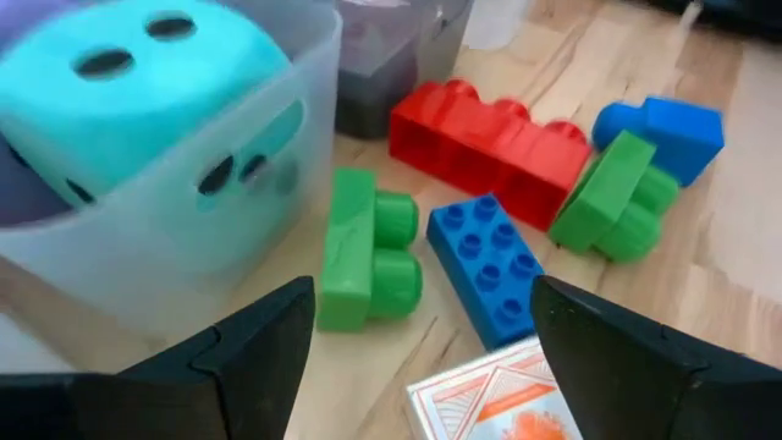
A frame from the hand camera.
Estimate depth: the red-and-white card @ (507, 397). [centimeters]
It's roughly 13.0 cm from the lens.

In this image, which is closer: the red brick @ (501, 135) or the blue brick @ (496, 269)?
The blue brick, I think.

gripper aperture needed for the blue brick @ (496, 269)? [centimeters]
Probably around 3.6 cm.

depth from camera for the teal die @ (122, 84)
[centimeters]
Its depth is about 11.6 cm.

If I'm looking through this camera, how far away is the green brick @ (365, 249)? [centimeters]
14.9 cm from the camera.

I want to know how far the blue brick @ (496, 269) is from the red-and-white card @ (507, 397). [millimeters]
Approximately 48 mm.

